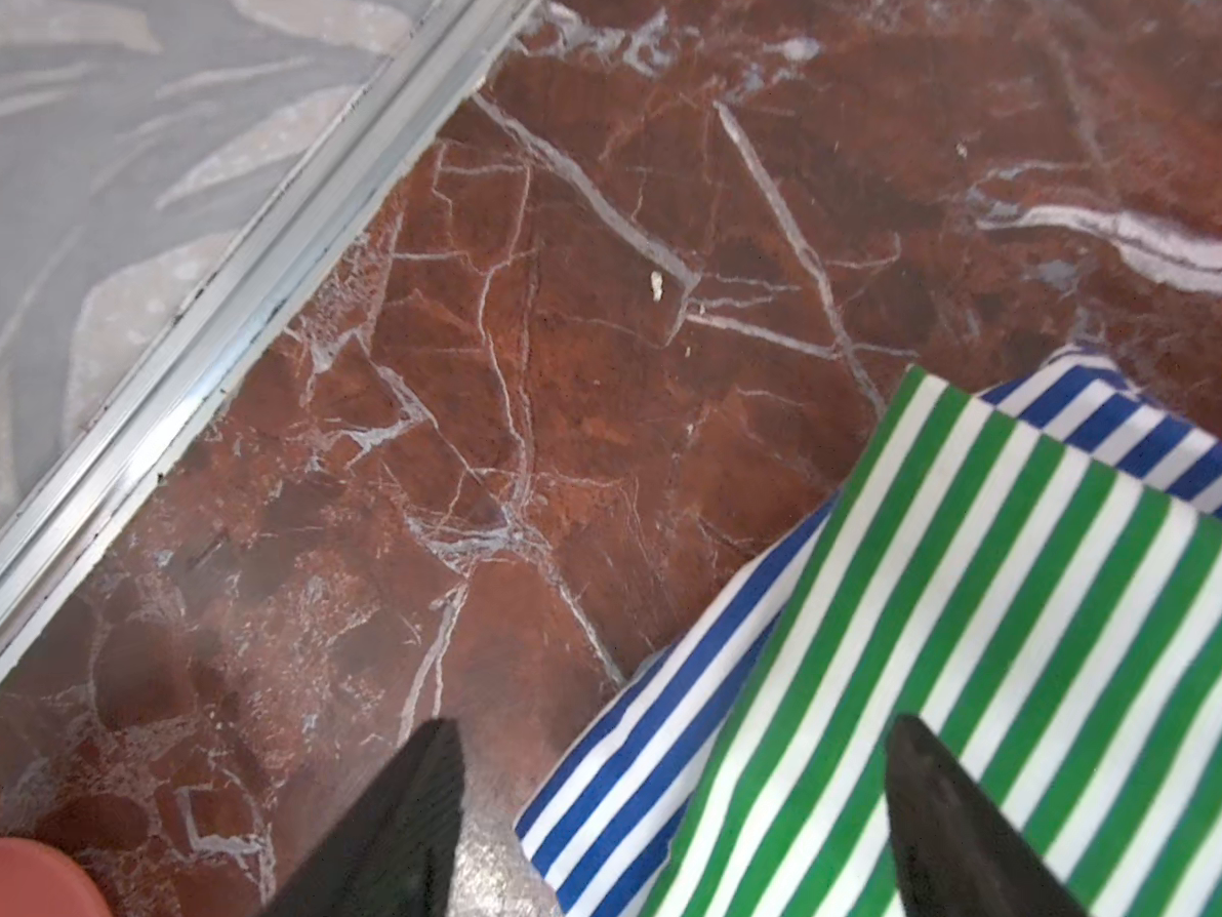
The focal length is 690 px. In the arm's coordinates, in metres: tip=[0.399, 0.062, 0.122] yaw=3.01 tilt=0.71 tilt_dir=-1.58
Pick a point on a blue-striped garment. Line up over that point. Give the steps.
Blue-striped garment: at (600, 821)
Spot straight below the gripper: (700, 670)
Gap right in the picture ≈ -0.024 m
Gap up in the picture ≈ -0.032 m
Picture right, in the arm's axes = (cos(yaw), sin(yaw)) = (cos(3.01), sin(3.01)) = (-0.991, 0.131)
Picture up, in the arm's axes = (-sin(yaw), cos(yaw)) = (-0.131, -0.991)
Move = gap right × picture right + gap up × picture up = -0.024 × (-0.991, 0.131) + (-0.032) × (-0.131, -0.991) = (0.028, 0.029) m
Goal = tip + move = (0.399, 0.062) + (0.028, 0.029) = (0.427, 0.091) m
Distance to move = √(0.028² + 0.029²) = 0.040 m
Lined up before the move (within 0.02 m)? 0.040 ≥ 0.02, so no
